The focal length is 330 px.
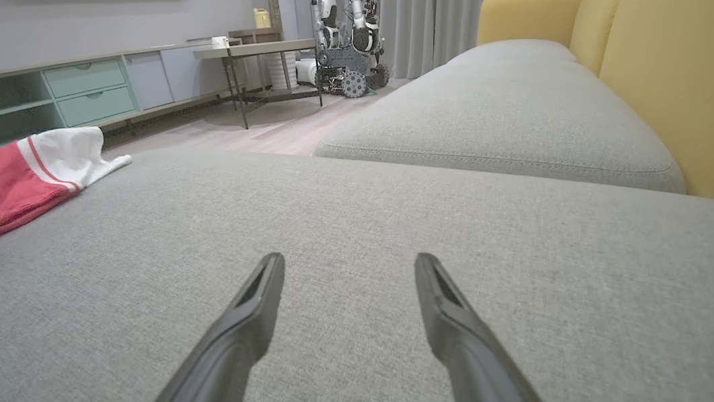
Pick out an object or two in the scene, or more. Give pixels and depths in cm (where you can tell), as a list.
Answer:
- yellow backrest (688,67): 53.3 cm
- garment (15,181): 31.7 cm
- cabinet (48,93): 162.5 cm
- table (257,51)

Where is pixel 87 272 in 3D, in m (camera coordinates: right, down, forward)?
(-0.176, 0.046, 0.203)

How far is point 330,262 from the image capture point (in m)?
0.192

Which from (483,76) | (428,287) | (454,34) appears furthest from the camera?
(454,34)

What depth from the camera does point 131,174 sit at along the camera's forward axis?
38.6cm

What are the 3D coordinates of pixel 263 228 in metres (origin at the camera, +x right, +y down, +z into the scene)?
(-0.067, 0.020, 0.234)

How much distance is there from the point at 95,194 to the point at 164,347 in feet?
0.871

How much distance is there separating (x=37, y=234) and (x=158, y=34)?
274.7cm

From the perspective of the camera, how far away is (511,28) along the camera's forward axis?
2412mm

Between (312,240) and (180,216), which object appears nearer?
(312,240)

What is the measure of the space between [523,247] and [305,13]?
166.33 inches

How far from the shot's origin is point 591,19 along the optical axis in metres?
1.525

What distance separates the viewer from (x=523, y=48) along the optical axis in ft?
5.508

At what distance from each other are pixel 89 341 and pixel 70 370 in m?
0.016

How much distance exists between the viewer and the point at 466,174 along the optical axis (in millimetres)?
337

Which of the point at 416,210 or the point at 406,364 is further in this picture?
the point at 416,210

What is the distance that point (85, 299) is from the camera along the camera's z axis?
18.1 centimetres

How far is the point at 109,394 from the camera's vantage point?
0.415 ft
